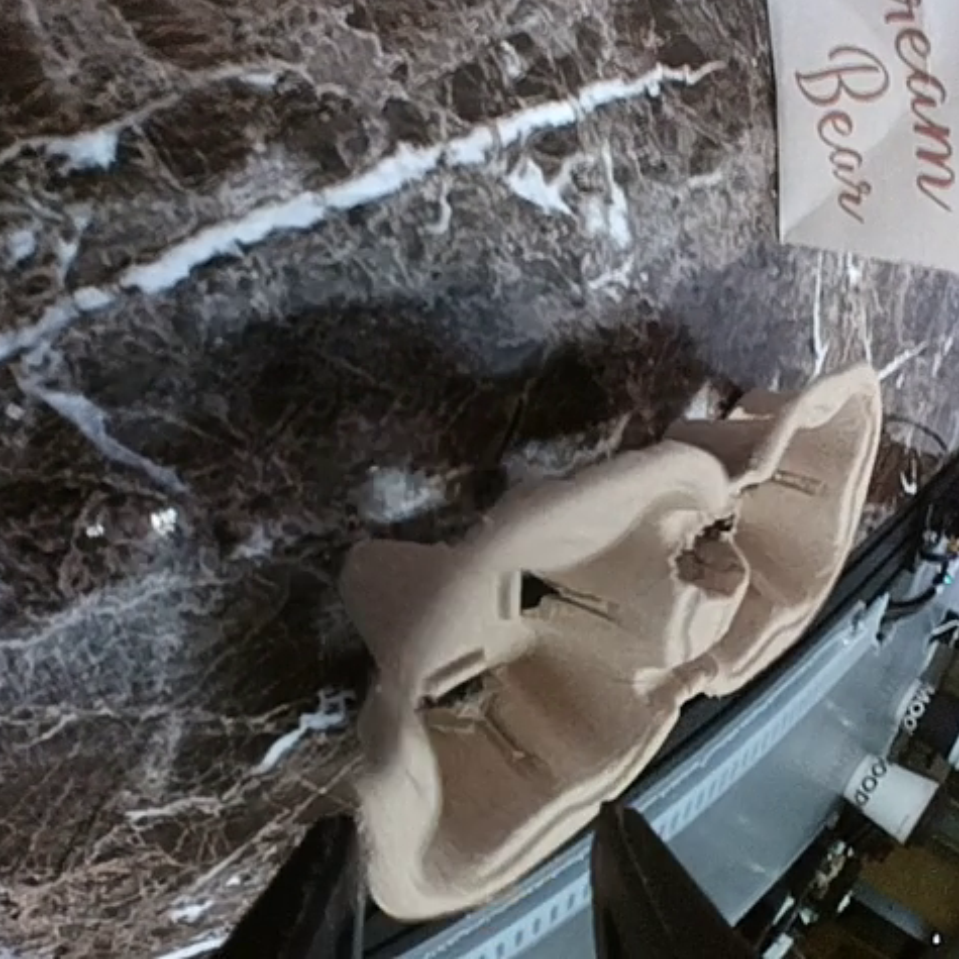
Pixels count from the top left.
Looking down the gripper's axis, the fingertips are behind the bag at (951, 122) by 11 centimeters.
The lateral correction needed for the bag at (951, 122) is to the right.
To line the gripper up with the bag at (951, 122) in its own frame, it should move 14 centimeters right and 12 centimeters up.
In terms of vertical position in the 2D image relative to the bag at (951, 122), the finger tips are further down.
